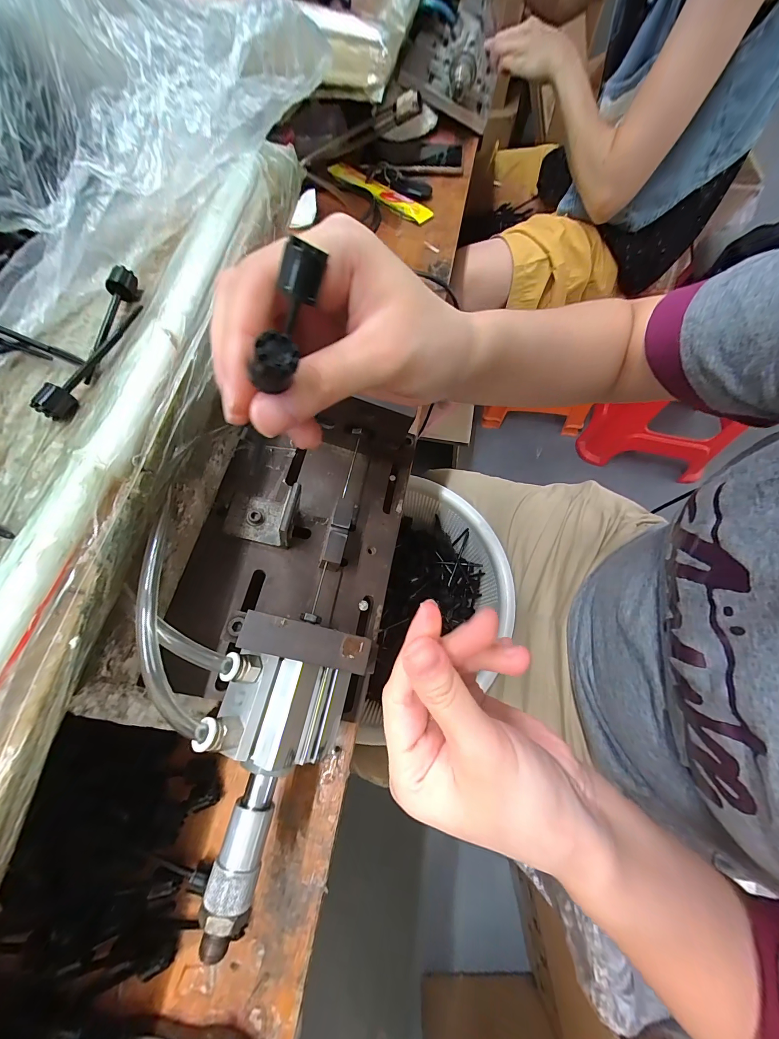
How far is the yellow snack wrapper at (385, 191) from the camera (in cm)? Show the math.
Opposite edges: (329, 166), (429, 220)
Real size ≈ 17.7 cm
Size in pixels = √((429 − 329)² + (220 − 166)²) = 114 px
Focal length ≈ 340 px
Depth = focal length × real size ÷ size in pixels = 340 × 17.7 ÷ 114 = 52.8 cm
